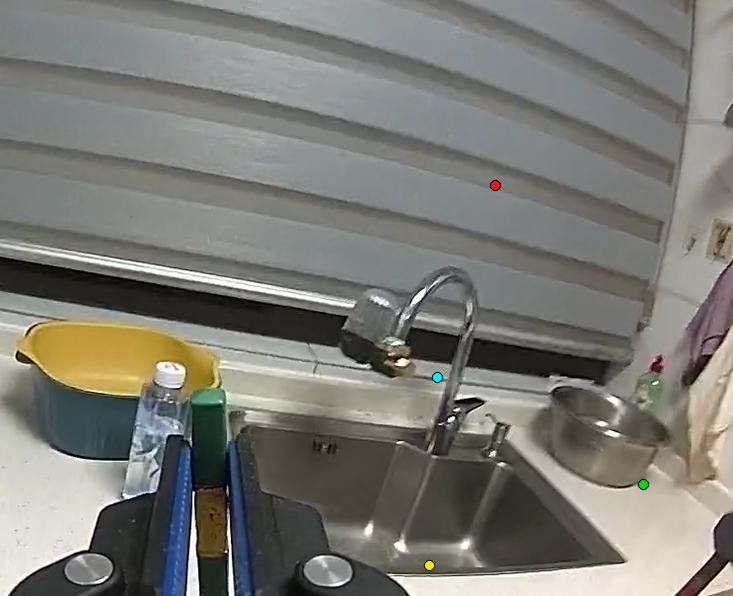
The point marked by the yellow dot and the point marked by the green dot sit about 0.468m from each other.
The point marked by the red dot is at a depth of 1.140m.
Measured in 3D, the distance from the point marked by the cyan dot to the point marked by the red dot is 0.387m.
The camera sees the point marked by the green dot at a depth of 1.105m.
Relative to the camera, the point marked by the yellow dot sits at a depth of 1.024m.
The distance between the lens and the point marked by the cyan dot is 1.198m.
